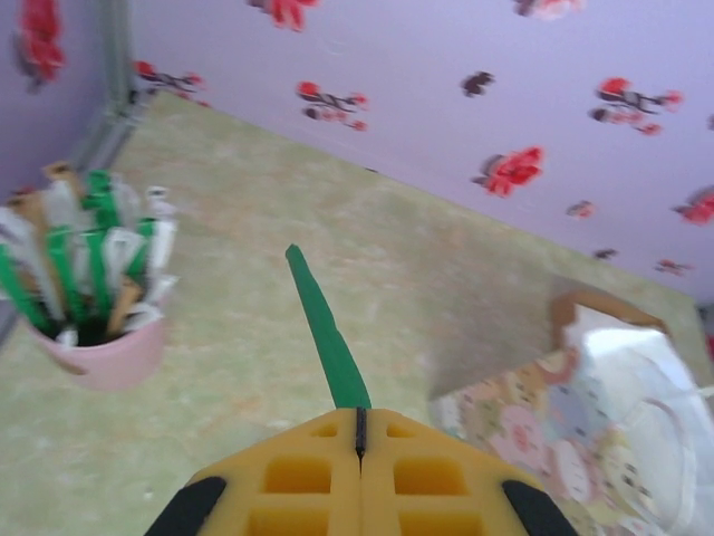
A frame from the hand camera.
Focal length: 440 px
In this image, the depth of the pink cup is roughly thirty-nine centimetres.
